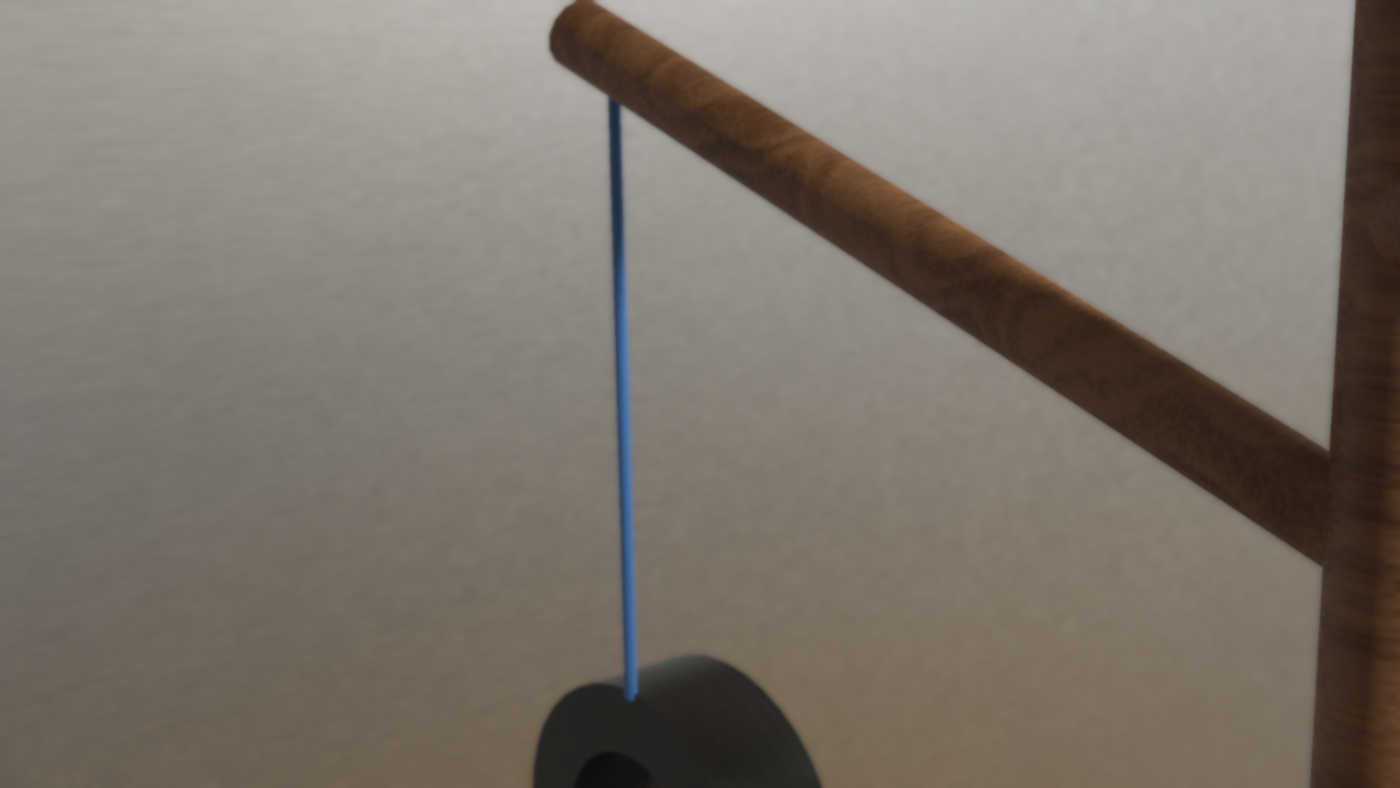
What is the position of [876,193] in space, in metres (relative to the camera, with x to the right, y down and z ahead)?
(0.021, -0.024, 0.228)

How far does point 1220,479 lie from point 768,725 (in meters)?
0.110

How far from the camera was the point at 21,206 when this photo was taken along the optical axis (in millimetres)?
507

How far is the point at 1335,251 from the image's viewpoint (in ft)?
4.075

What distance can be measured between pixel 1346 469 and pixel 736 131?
93 millimetres

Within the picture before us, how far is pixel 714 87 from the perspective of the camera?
0.813 ft

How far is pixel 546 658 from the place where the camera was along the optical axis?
694 mm

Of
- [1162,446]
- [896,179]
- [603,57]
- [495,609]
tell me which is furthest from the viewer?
[896,179]

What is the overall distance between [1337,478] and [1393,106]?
0.119ft

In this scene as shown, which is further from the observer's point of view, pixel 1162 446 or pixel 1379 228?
pixel 1162 446

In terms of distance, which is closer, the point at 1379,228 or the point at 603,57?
the point at 1379,228

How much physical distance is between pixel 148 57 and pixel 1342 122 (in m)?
0.903

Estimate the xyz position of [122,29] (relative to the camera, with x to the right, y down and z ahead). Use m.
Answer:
(-0.161, -0.102, 0.524)

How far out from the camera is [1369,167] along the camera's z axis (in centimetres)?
17.4

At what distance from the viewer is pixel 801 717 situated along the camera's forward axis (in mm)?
828

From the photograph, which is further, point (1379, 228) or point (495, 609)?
point (495, 609)

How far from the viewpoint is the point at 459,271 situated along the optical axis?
2.082 feet

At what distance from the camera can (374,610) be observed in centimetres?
62.5

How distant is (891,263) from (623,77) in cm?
5.4

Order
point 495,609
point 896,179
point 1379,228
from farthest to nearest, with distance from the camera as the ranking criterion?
point 896,179 > point 495,609 > point 1379,228

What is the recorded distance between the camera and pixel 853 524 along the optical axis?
0.840 meters

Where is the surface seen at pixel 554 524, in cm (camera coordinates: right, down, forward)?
(-5.3, 4.8, 68.8)

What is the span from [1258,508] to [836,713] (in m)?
0.672
